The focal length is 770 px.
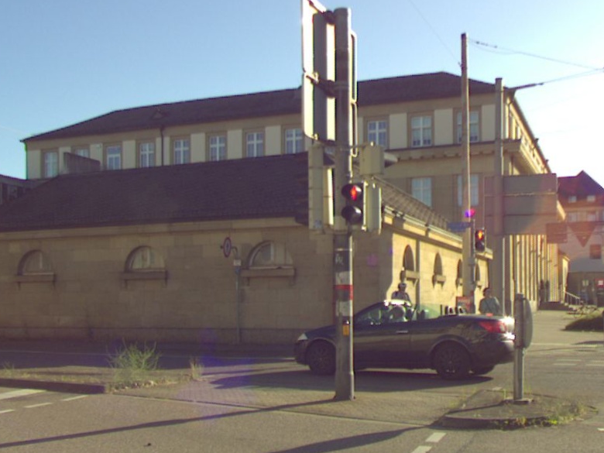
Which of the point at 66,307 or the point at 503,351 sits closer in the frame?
the point at 503,351

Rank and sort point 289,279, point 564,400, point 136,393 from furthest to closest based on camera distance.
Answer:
point 289,279, point 136,393, point 564,400

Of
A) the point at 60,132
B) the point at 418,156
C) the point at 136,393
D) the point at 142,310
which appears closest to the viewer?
the point at 136,393

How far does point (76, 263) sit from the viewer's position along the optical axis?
24.9 m

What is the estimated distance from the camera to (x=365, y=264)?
21.2m

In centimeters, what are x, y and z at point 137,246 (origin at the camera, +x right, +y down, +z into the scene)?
(-514, 61, 2406)

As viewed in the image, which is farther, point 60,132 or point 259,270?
point 60,132

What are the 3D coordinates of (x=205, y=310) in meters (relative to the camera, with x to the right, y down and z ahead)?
(-2.89, 2.47, 22.97)

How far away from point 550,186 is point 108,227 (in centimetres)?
1389

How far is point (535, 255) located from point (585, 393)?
5135 centimetres

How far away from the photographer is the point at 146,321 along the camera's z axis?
23729mm

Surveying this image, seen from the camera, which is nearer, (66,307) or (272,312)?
(272,312)

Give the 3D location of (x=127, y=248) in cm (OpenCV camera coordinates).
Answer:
(-548, 69, 2418)

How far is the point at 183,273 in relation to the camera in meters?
23.4

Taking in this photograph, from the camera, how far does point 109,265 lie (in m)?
24.4

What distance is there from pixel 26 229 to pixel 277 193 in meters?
8.64

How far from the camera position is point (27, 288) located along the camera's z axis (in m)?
25.5

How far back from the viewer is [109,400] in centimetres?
1021

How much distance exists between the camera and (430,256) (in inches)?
1069

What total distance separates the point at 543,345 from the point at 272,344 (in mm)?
11029

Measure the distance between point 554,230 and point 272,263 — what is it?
831 centimetres

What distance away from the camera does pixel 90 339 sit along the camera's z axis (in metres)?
24.4

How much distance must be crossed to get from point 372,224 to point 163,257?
19848 millimetres
